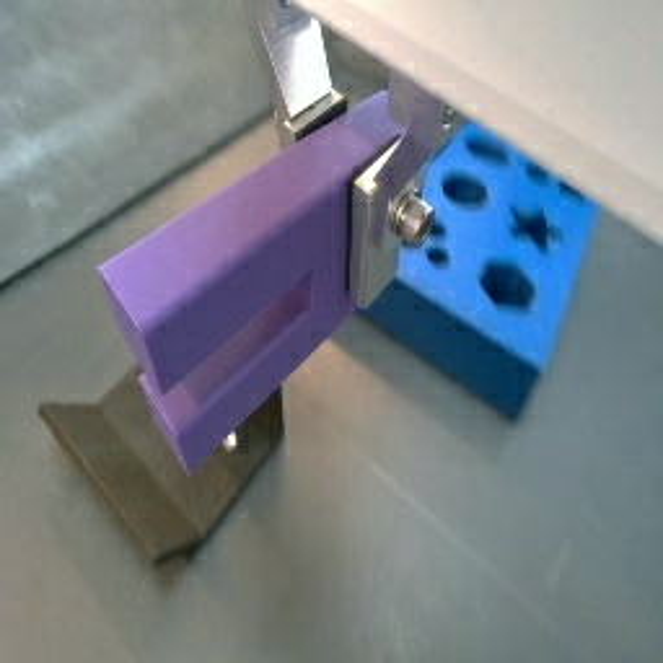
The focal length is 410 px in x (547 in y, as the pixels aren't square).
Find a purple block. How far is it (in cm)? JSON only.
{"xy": [218, 306], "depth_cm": 10.4}
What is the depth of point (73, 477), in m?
0.274
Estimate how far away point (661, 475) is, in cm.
28.5
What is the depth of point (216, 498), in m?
0.262
